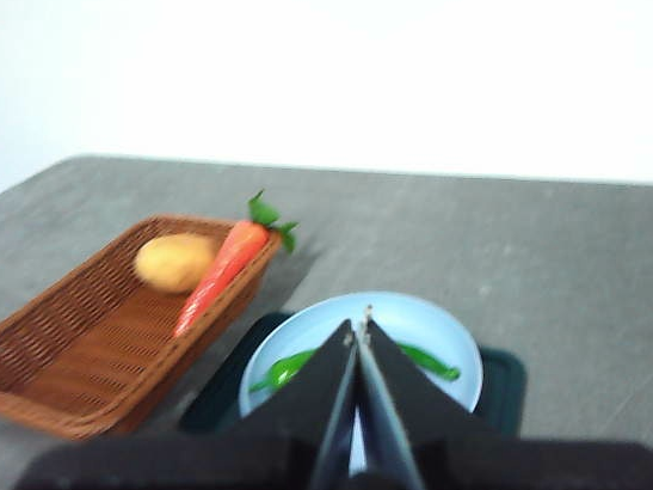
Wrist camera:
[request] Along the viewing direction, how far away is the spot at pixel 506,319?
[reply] Close to 51.7 cm.
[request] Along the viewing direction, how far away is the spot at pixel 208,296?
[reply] Close to 53.0 cm.
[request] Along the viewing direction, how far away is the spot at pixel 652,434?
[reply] Close to 39.3 cm.
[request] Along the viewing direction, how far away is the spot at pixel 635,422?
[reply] Close to 40.3 cm.
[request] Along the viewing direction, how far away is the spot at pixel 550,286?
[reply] Close to 54.8 cm.
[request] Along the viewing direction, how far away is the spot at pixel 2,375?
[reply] Close to 50.5 cm.
